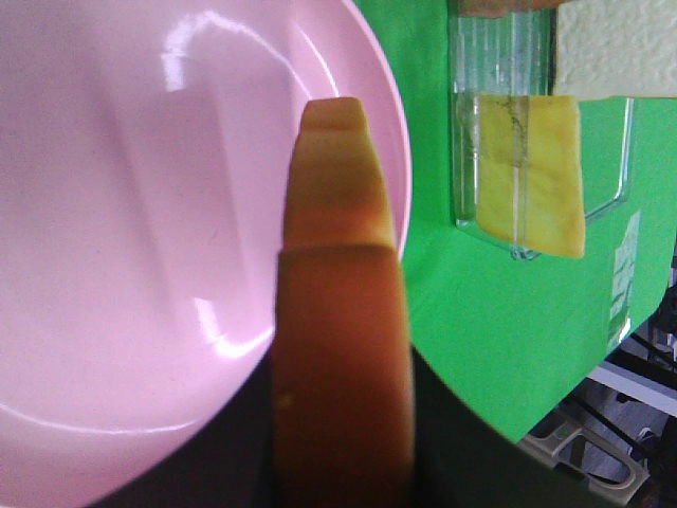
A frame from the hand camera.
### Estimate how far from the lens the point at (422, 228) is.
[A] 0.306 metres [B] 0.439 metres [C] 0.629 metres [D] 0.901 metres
[A] 0.306 metres

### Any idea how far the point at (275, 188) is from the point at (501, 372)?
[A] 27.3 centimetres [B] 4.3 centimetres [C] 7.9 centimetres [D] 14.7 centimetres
[A] 27.3 centimetres

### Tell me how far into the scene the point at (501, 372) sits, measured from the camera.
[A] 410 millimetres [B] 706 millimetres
[A] 410 millimetres

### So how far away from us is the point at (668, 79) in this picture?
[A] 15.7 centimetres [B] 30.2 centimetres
[B] 30.2 centimetres

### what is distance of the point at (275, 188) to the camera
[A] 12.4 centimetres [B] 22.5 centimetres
[B] 22.5 centimetres

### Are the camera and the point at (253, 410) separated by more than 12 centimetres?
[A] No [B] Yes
[A] No

